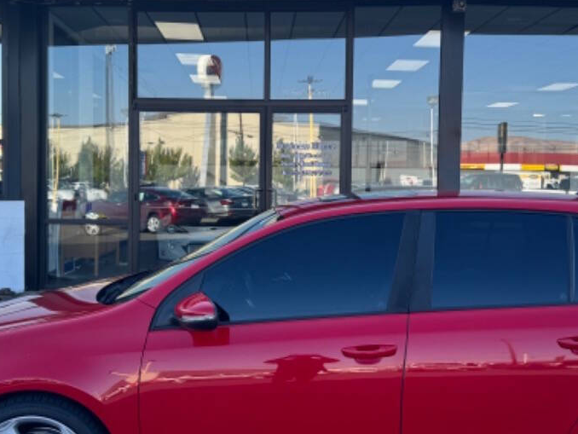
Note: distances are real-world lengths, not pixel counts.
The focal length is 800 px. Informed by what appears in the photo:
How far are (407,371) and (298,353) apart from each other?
49 centimetres

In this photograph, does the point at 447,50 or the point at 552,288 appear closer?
the point at 552,288

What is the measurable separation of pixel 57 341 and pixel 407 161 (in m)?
7.29

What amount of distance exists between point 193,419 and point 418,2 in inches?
296

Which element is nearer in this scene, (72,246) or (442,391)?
(442,391)

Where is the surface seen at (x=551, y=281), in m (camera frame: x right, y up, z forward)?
(1.25, -0.31, 3.79)

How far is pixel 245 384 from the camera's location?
141 inches

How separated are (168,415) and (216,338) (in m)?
0.40

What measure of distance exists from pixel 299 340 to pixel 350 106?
682 cm

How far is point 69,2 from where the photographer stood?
33.6ft

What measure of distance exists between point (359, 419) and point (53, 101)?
8236 mm

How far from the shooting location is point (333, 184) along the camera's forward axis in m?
10.3

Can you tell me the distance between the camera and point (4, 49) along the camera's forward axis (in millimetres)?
10219

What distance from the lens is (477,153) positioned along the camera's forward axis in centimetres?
1030

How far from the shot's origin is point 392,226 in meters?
3.87

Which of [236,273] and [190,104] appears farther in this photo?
[190,104]

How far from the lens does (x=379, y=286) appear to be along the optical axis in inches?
148

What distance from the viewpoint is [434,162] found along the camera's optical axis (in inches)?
402

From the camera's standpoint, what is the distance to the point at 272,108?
33.3 feet

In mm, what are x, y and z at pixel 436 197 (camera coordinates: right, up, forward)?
(743, 99, 4019)

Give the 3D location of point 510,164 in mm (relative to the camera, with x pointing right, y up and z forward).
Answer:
(2901, 693, 10399)
